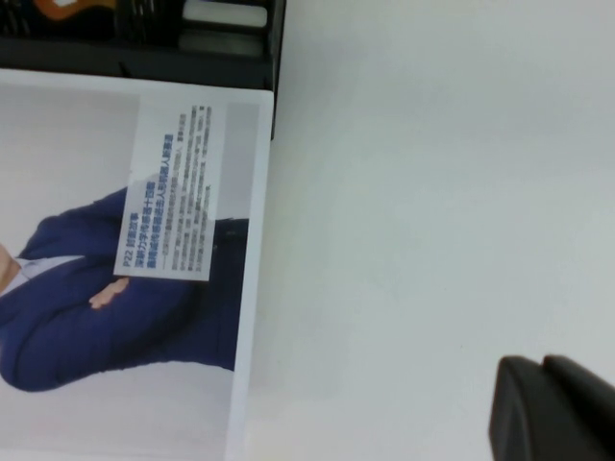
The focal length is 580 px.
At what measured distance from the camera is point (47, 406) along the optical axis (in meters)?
0.293

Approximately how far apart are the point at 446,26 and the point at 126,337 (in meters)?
0.331

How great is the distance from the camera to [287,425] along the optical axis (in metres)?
0.357

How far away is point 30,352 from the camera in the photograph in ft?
0.985

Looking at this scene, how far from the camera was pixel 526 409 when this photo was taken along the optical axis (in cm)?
9.6

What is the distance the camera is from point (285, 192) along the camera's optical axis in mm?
403

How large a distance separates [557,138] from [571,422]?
38.3cm

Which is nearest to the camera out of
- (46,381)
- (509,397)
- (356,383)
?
(509,397)

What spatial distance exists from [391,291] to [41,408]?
216mm

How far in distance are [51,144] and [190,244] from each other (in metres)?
0.100

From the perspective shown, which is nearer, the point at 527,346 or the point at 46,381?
the point at 46,381

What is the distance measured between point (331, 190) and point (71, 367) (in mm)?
200

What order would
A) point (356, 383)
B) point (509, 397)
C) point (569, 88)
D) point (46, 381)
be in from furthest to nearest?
point (569, 88) > point (356, 383) > point (46, 381) > point (509, 397)

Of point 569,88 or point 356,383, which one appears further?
point 569,88

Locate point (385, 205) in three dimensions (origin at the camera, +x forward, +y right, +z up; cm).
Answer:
(40.5, 5.6, 2.7)

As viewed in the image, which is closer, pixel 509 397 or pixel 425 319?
pixel 509 397

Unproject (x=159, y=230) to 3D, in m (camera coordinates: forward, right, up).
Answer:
(0.324, -0.081, 0.007)

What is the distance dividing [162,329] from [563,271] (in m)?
0.268

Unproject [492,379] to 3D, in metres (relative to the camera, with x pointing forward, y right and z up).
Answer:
(0.374, 0.119, -0.087)

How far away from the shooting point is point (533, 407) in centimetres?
9.4

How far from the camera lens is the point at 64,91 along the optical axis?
34.4cm

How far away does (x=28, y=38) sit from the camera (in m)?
0.320

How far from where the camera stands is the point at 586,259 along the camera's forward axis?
0.402 m
